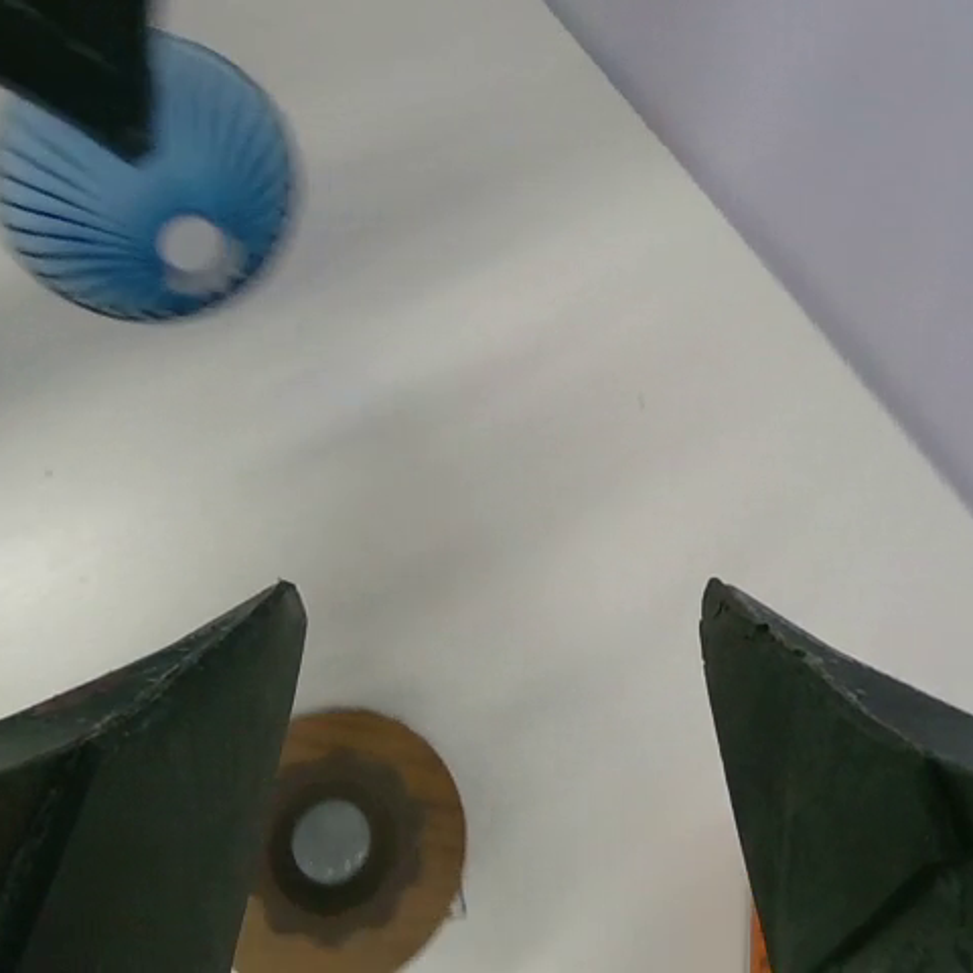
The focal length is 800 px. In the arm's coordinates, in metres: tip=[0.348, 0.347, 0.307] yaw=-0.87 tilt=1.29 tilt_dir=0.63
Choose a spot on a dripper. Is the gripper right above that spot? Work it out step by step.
Dripper: at (140, 185)
Spot straight below the gripper: (390, 724)
Offset right in the picture ≈ -0.109 m
Offset up in the picture ≈ 0.170 m
Picture right, in the arm's axes = (cos(yaw), sin(yaw)) = (cos(-0.87), sin(-0.87)) = (0.645, -0.764)
Picture up, in the arm's axes = (-sin(yaw), cos(yaw)) = (0.764, 0.645)
Move = offset right × picture right + offset up × picture up = -0.109 × (0.645, -0.764) + 0.170 × (0.764, 0.645) = (0.060, 0.193) m
New position = tip + move = (0.348, 0.347) + (0.060, 0.193) = (0.408, 0.540) m
Length of the move = √(0.060² + 0.193²) = 0.202 m
Lined up (within 0.02 m)? 0.202 ≥ 0.02, so no
